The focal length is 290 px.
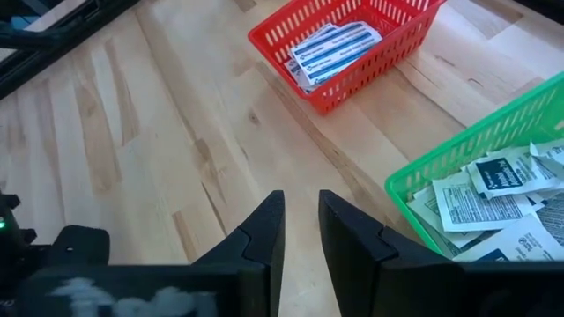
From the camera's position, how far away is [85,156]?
381 millimetres

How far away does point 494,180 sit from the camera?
19.0cm

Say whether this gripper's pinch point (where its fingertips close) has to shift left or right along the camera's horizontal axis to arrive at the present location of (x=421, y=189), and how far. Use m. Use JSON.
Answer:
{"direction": "right", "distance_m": 0.097}

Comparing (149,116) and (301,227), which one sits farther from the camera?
(149,116)

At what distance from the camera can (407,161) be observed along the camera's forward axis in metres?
0.247

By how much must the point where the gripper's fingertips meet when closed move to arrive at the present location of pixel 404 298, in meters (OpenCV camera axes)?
(0.013, 0.008, -0.055)

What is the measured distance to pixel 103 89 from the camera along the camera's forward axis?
0.430 m

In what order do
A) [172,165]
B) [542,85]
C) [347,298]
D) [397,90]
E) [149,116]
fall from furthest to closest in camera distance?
[149,116] → [172,165] → [397,90] → [542,85] → [347,298]

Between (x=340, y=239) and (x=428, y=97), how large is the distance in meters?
0.228

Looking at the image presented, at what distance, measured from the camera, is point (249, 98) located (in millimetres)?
332

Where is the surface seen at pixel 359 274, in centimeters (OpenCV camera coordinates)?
(2.0, 3.0, 7.4)

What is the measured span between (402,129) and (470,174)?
0.071m

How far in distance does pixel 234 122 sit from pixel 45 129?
1.077 feet

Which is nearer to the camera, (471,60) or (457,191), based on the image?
(457,191)

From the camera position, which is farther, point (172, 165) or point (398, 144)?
point (172, 165)

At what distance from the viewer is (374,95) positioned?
0.928ft

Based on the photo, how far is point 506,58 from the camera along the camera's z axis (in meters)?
0.256

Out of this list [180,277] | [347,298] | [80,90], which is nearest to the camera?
[180,277]

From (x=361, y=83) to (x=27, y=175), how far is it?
18.27 inches

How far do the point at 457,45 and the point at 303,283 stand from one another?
26.5 centimetres

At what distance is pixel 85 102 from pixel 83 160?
0.106 metres

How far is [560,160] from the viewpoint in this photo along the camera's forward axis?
0.181m

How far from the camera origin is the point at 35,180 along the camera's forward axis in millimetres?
393

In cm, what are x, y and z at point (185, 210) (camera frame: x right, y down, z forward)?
(-9.8, 5.5, 29.7)

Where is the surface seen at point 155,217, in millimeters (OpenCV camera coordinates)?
(-133, 64, 306)

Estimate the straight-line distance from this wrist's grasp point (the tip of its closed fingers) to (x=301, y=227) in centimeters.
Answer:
15.0

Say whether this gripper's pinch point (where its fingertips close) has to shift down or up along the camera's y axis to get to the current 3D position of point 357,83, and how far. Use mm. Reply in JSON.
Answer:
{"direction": "up", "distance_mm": 89}
